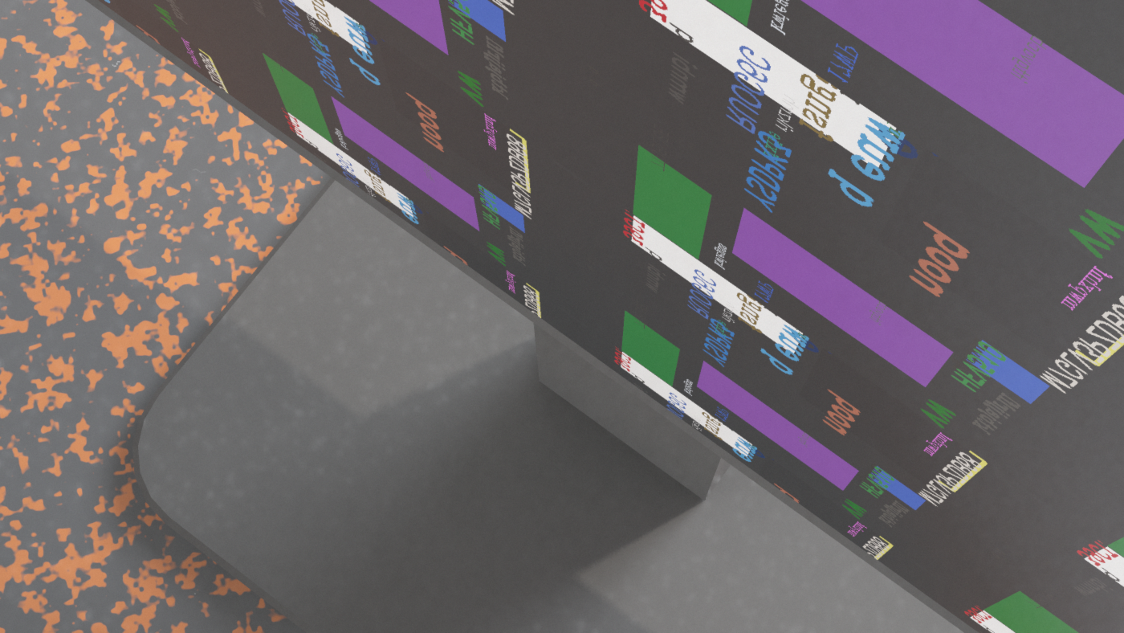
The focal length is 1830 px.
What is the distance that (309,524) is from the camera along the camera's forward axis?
48.8 cm

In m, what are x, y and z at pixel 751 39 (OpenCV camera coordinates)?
(0.020, -0.029, 0.195)

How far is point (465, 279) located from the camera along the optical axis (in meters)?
0.505

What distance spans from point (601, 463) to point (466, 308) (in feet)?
0.187

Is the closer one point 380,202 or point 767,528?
point 380,202

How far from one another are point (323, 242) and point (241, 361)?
1.58 inches

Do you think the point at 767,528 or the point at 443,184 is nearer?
the point at 443,184

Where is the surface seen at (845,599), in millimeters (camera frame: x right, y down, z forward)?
(74, 74, 481)

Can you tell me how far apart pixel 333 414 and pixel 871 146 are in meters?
0.316

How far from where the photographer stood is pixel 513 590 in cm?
48.3

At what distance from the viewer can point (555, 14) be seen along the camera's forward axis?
0.741 feet

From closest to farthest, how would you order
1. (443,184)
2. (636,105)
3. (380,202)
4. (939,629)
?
(636,105) → (443,184) → (380,202) → (939,629)

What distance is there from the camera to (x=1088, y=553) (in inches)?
10.63

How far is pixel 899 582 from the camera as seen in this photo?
0.371 meters

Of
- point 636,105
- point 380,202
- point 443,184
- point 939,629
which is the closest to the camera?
point 636,105

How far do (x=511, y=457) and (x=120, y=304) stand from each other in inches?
4.72

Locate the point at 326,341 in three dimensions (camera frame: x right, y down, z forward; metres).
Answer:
(-0.064, 0.007, 0.501)

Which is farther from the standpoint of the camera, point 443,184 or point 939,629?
point 939,629

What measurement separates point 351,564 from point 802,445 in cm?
19.1

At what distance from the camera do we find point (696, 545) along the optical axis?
1.592ft

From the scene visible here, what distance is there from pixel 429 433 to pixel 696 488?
73 millimetres

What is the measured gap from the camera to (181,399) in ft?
1.631

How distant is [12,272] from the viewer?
0.518 meters
